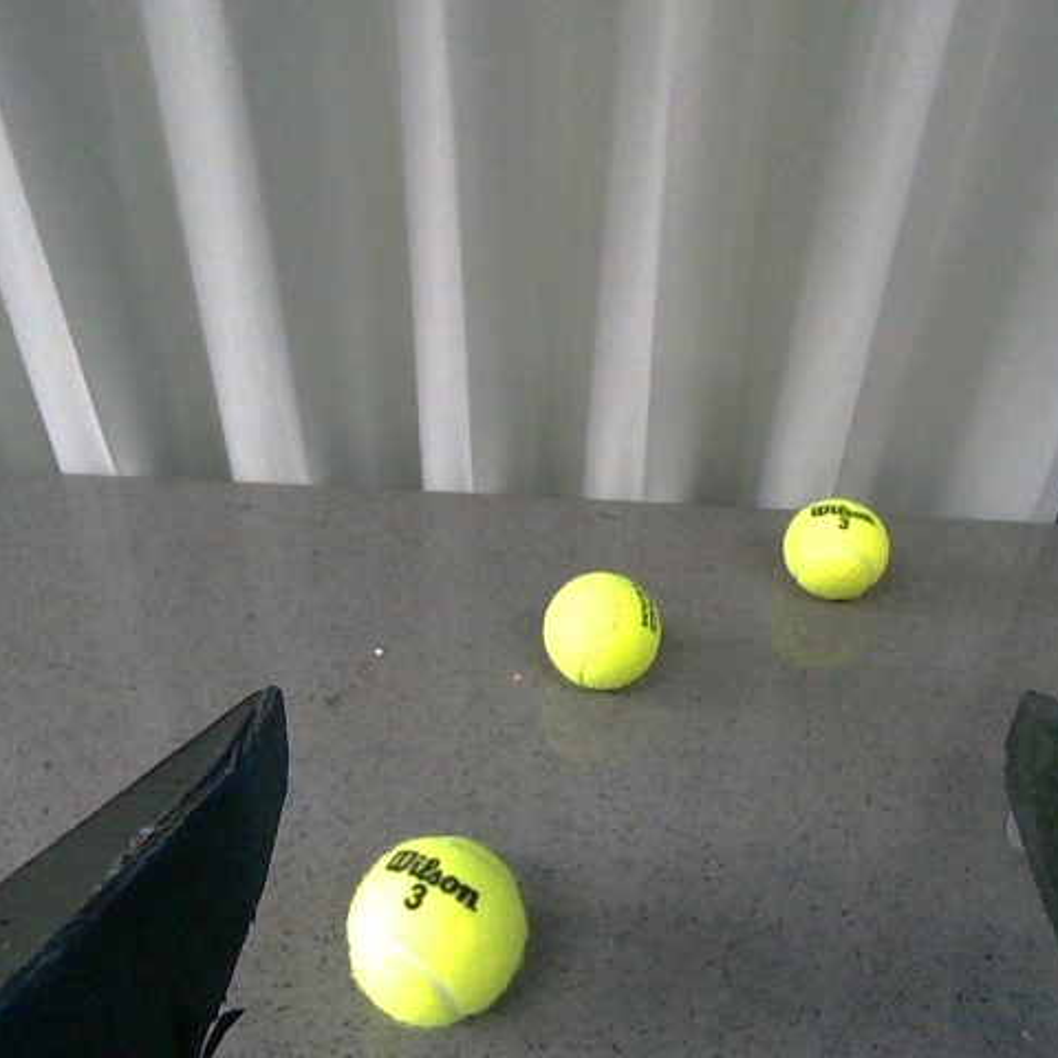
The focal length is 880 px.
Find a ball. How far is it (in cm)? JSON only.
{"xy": [435, 931], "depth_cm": 31.1}
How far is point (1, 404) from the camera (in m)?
0.72
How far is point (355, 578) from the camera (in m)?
0.60
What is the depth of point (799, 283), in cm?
63.4
